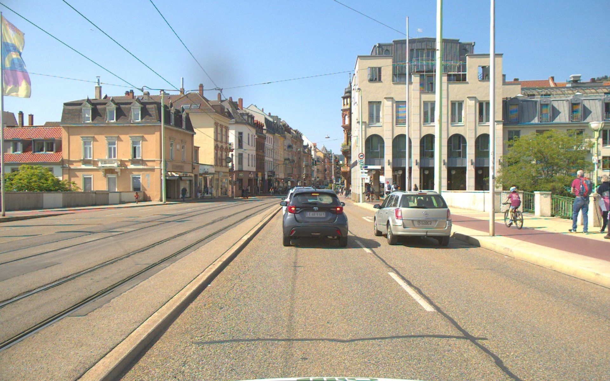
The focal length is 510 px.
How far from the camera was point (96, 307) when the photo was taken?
628 cm

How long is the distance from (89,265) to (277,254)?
4149 mm

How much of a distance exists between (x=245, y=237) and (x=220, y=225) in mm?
5261

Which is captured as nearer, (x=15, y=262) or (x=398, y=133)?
(x=15, y=262)

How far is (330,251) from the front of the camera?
1258 centimetres

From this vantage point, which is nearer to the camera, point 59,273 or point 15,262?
point 59,273

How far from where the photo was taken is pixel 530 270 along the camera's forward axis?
32.5 feet

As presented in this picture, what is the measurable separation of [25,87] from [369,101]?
1359 inches

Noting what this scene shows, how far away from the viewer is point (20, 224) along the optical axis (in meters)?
23.6

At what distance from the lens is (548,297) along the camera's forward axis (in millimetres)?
7433

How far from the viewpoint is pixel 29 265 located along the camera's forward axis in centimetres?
954

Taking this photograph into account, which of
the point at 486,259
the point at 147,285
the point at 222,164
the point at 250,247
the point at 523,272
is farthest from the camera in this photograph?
the point at 222,164

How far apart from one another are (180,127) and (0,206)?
101 ft

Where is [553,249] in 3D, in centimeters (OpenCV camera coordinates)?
(550, 133, 1157)

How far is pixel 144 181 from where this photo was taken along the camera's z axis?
2209 inches

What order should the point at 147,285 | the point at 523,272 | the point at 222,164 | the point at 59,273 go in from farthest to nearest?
the point at 222,164 → the point at 523,272 → the point at 59,273 → the point at 147,285

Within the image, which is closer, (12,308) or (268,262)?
(12,308)

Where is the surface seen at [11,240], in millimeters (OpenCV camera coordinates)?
(-8957, 1520, 15378)

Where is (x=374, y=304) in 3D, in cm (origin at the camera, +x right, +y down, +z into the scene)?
(86, 149, 683)

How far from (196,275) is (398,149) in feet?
155

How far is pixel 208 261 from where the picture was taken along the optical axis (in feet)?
32.7

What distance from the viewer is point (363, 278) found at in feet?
28.6

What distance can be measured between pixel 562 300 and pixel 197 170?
2509 inches
